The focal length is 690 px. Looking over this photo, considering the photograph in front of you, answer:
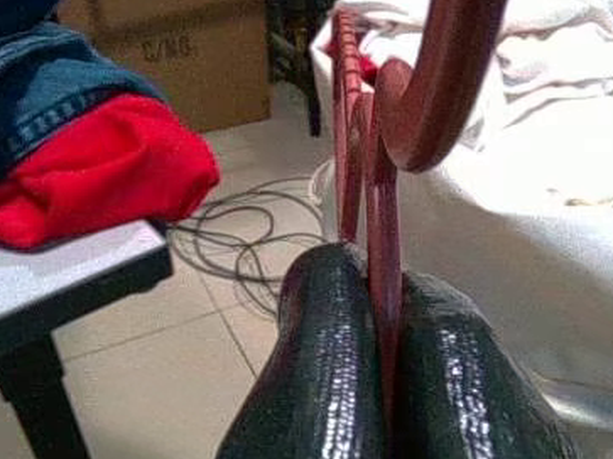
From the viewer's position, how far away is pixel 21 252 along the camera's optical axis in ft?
0.83

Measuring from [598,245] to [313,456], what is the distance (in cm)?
22.6

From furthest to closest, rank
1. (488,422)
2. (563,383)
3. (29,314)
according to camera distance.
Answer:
(563,383), (29,314), (488,422)

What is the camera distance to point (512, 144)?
369mm

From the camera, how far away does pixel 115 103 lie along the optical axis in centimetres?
29.9

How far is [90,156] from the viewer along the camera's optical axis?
0.889ft

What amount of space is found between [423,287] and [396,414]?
0.01 meters

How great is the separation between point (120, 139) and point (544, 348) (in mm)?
207

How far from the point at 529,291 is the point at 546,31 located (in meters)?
0.21

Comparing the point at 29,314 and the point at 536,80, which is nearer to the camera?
the point at 29,314

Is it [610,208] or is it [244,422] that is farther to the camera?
[610,208]

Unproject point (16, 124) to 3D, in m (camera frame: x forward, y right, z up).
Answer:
(0.269, -0.113, 0.041)

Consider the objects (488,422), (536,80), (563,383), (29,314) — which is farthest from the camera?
(536,80)

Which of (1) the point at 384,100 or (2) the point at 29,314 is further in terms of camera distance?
(2) the point at 29,314

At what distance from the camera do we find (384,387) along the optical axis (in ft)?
0.24

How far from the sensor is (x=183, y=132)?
301mm

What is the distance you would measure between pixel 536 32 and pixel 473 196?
7.95 inches

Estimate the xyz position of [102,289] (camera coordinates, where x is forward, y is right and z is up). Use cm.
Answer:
(25.0, -7.4, -2.2)

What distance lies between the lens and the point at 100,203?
10.26 inches

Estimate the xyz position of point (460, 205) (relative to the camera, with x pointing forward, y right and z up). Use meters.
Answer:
(0.290, 0.066, 0.010)

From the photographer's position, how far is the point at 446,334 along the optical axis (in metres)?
0.07

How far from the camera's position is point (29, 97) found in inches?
10.91

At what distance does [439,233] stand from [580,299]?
0.224ft
